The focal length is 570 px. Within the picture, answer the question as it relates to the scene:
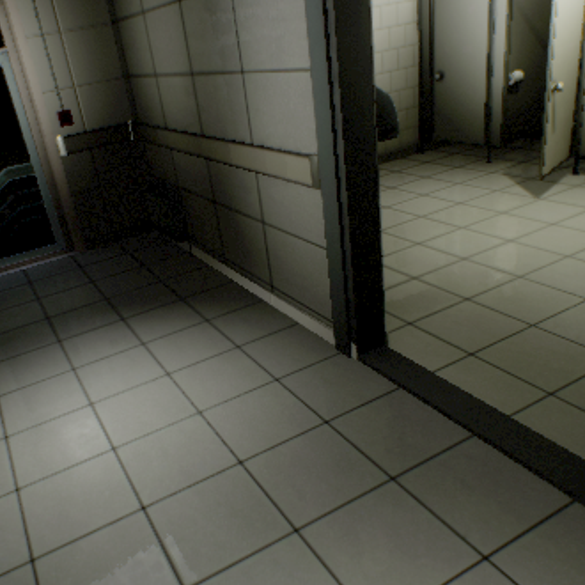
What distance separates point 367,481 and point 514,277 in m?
2.29

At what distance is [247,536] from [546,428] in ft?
4.84

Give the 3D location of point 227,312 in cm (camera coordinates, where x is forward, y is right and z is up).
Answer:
(419, -50, -16)

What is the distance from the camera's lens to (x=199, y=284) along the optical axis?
4.74 meters

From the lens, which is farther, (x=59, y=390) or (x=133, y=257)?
(x=133, y=257)

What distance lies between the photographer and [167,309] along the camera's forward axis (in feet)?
14.3

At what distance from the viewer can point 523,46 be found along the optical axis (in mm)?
6805

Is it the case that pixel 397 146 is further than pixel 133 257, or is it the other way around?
pixel 397 146

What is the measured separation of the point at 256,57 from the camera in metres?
3.36

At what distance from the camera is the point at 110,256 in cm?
566

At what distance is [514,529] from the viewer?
88.5 inches

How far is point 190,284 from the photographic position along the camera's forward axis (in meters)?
4.76

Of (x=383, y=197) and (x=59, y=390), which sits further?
(x=383, y=197)

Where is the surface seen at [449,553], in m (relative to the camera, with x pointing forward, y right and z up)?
(2.16, 0.57, -0.98)

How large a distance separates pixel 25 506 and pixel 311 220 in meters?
2.17

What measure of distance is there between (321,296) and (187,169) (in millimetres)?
2038

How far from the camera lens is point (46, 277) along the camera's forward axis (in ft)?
17.4

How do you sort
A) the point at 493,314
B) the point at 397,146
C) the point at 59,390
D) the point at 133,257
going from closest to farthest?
the point at 59,390
the point at 493,314
the point at 133,257
the point at 397,146

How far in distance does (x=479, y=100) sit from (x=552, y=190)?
1661 millimetres

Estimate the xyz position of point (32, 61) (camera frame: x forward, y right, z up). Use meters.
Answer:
(5.12, -2.44, 2.16)

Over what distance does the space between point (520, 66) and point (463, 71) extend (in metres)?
0.60

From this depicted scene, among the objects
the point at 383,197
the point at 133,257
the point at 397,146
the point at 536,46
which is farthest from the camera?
the point at 397,146

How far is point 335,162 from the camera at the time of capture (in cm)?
297
